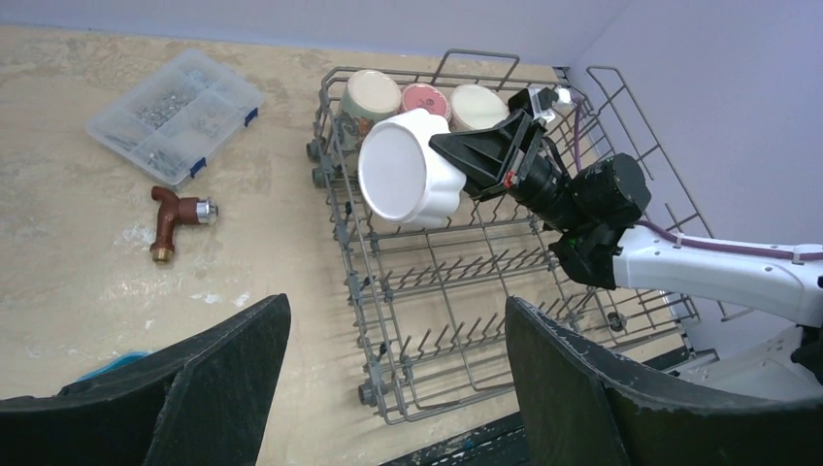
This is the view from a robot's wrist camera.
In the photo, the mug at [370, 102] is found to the left of the gripper.
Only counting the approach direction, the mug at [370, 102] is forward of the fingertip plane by 409 mm.
